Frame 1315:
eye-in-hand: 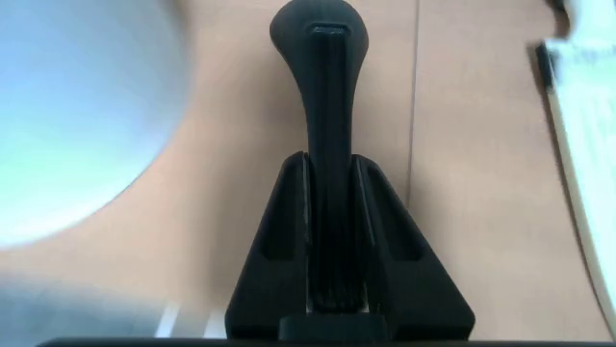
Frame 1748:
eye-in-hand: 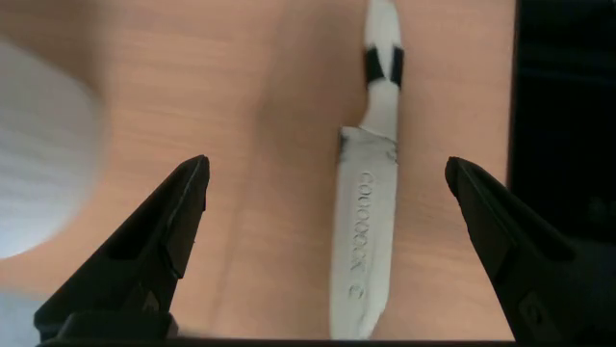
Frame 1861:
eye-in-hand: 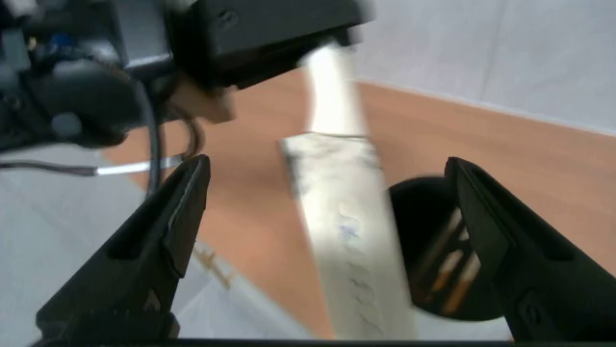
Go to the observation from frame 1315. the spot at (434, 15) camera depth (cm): 26.6
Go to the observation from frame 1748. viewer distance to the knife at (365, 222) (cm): 24.4
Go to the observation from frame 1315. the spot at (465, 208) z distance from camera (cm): 19.1
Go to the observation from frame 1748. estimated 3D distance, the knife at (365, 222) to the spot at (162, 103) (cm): 21.4
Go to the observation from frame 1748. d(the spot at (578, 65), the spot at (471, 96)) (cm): 10.1
